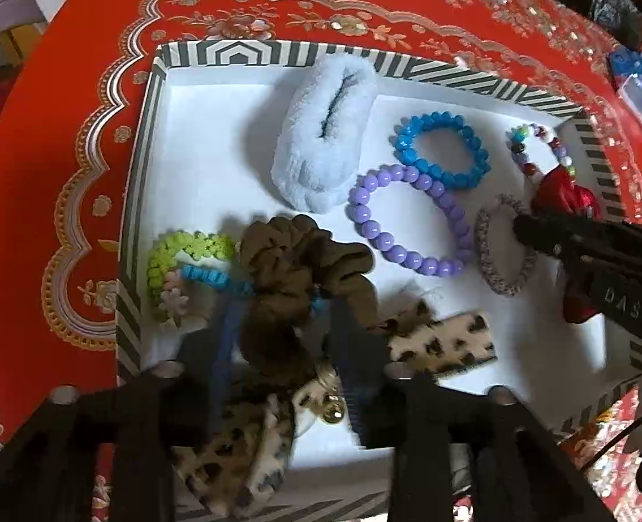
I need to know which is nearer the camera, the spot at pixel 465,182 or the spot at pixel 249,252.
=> The spot at pixel 249,252
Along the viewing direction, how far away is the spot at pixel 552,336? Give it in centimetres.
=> ~19.2 centimeters
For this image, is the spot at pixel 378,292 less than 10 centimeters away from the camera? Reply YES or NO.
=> NO
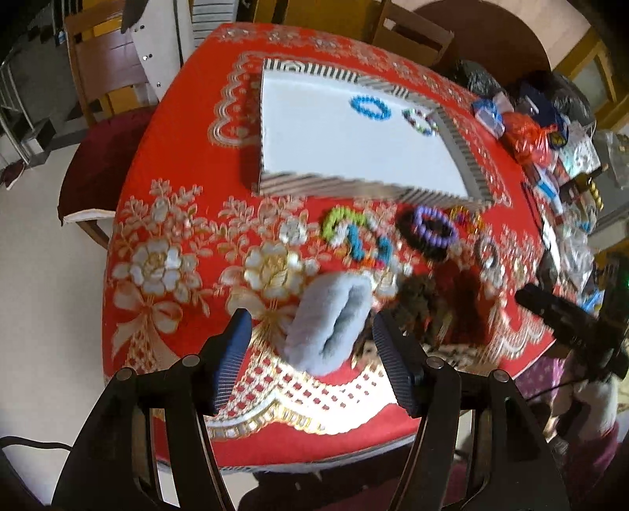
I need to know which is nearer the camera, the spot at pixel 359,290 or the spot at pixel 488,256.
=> The spot at pixel 359,290
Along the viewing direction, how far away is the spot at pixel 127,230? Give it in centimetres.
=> ~17.3 centimeters
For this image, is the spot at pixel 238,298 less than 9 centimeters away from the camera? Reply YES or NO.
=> NO
